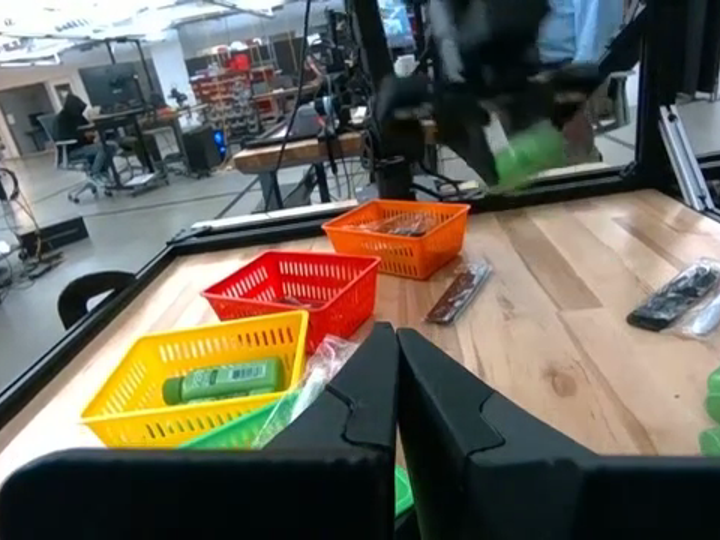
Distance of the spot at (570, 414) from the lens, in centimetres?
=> 35.1
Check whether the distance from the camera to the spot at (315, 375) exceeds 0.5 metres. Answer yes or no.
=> no
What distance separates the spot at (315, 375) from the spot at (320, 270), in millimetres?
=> 273
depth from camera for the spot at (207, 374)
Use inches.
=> 16.8
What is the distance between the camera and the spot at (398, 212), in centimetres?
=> 70.5
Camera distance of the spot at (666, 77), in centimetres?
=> 70.6
